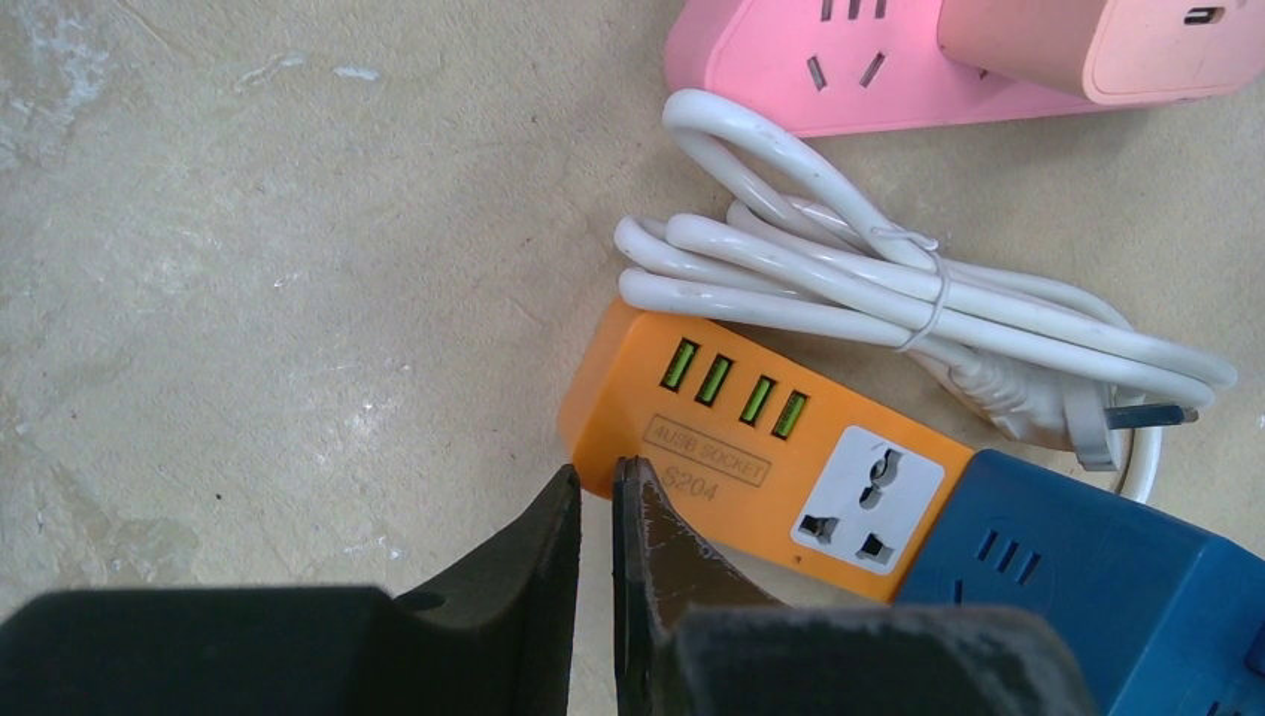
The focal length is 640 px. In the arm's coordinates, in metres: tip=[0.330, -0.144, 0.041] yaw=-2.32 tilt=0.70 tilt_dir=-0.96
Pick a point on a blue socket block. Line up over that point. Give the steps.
Blue socket block: pixel (1144, 588)
Where the gripper would land: (606, 465)
Error right in the image ~ 0.096 m
Error up in the image ~ -0.013 m
Image right, in the arm's axes = (cos(yaw), sin(yaw)) = (cos(-2.32), sin(-2.32)) = (-0.681, -0.732)
Image up, in the arm's axes = (-sin(yaw), cos(yaw)) = (0.732, -0.681)
Move = error right * image right + error up * image up = 0.096 * (-0.681, -0.732) + (-0.013) * (0.732, -0.681) = (-0.075, -0.061) m
Target = tip + move = (0.330, -0.144) + (-0.075, -0.061) = (0.255, -0.205) m
Distance to move = sqrt((-0.075)**2 + (-0.061)**2) = 0.097 m
Lined up before moving (within 0.02 m)? 0.097 >= 0.02, so no
